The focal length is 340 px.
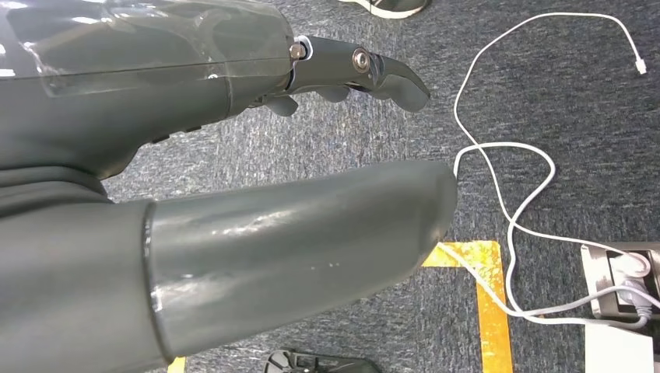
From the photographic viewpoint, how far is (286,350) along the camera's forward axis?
0.67m

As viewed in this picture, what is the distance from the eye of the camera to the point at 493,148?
672 mm

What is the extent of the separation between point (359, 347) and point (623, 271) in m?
0.46

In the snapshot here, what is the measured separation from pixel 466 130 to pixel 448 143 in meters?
0.04

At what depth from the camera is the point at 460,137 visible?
2.311 feet

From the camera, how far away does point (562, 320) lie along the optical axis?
1.743 ft

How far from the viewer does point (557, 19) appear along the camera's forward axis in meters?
0.70

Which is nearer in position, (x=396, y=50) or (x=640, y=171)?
(x=640, y=171)

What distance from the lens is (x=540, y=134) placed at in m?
0.65

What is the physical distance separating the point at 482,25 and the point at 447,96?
194mm

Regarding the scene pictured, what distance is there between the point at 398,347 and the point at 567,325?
0.929ft

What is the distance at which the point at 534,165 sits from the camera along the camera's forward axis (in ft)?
2.08

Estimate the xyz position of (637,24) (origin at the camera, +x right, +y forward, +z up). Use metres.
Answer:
(0.593, 0.646, 0.321)

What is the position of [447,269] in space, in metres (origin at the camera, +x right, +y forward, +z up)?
(0.219, 0.631, -0.150)

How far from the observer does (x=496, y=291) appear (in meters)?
0.59

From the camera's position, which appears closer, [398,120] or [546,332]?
[546,332]

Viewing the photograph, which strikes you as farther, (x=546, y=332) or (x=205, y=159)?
(x=205, y=159)

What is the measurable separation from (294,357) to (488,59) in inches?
29.52

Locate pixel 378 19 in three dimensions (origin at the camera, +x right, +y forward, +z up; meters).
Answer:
(0.122, 0.874, 0.446)

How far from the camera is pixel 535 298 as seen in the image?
569 mm

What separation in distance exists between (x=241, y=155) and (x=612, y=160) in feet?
2.65
